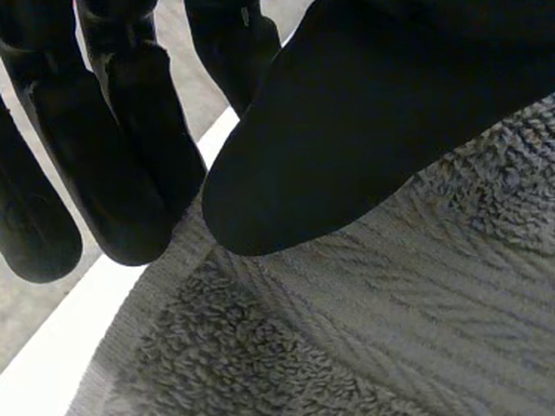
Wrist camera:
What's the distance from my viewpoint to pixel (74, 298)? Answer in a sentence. Pixel (74, 298) appears at a camera distance of 0.444 m.
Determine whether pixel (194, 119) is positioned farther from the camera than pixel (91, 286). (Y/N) Y
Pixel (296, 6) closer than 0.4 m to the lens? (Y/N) N
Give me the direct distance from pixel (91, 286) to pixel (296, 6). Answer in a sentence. In the real scene, pixel (91, 286) and pixel (296, 6) are separated by 0.321 m, point to point.
